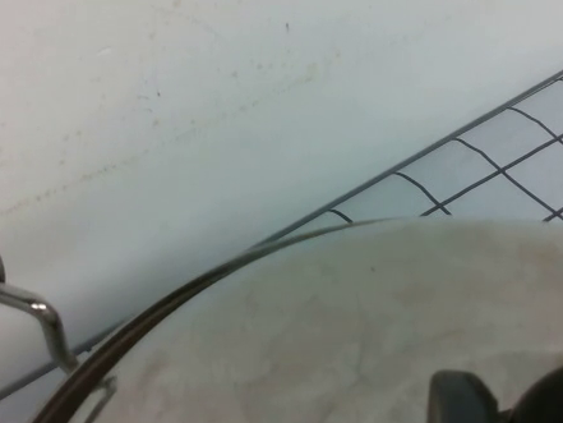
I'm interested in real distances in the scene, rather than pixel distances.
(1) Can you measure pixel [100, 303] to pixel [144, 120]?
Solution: 0.102 meters
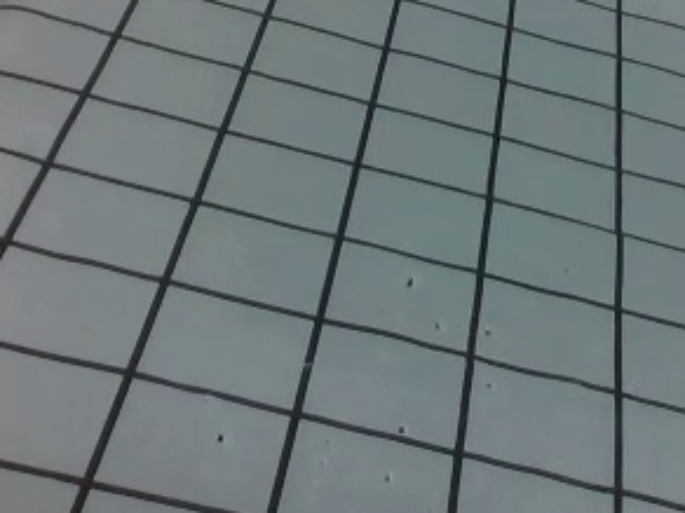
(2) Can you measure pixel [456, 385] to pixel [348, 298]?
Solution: 0.049 meters
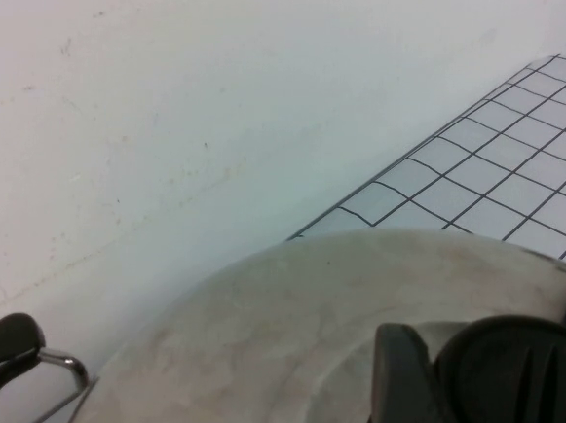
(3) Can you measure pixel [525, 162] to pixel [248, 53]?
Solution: 0.386 meters
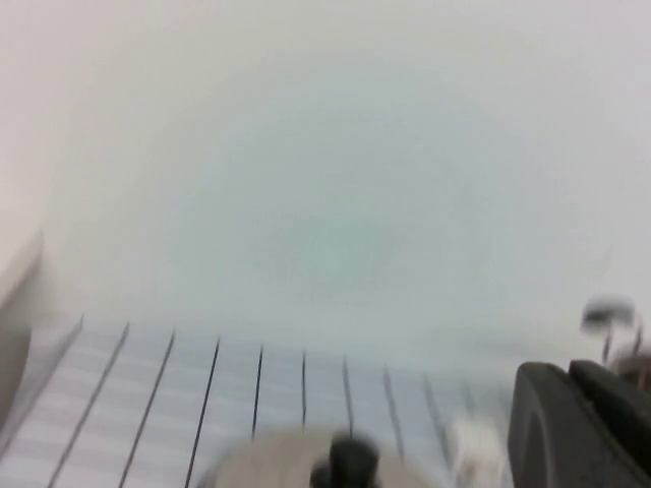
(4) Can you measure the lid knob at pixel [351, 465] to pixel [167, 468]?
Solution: 0.172 meters
